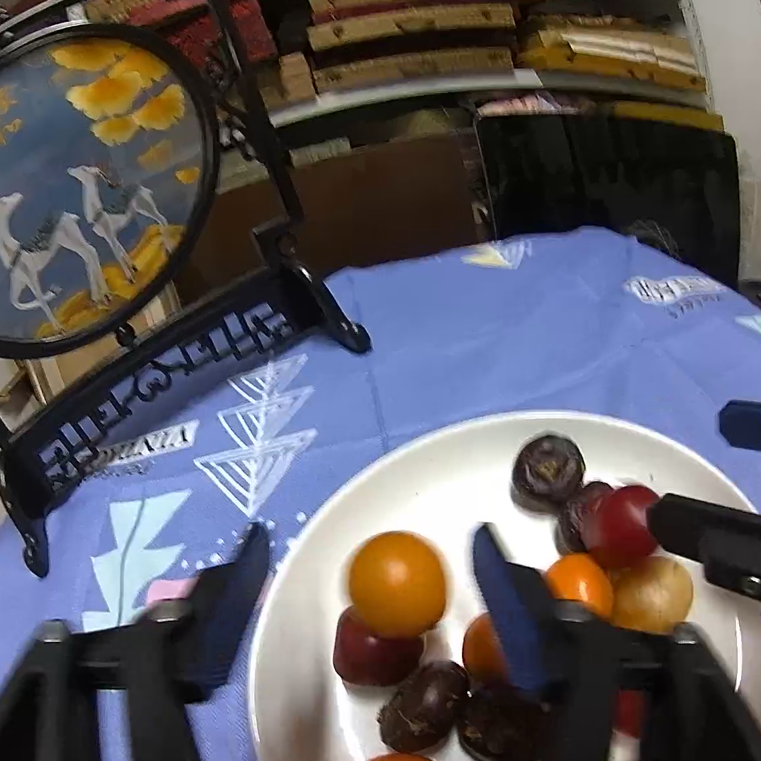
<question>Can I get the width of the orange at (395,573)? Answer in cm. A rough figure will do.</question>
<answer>3 cm</answer>
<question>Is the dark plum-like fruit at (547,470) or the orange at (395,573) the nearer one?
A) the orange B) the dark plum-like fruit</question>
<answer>A</answer>
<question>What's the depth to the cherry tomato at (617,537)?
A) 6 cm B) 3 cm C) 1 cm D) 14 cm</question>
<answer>D</answer>
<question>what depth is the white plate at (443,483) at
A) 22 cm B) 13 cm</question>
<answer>A</answer>
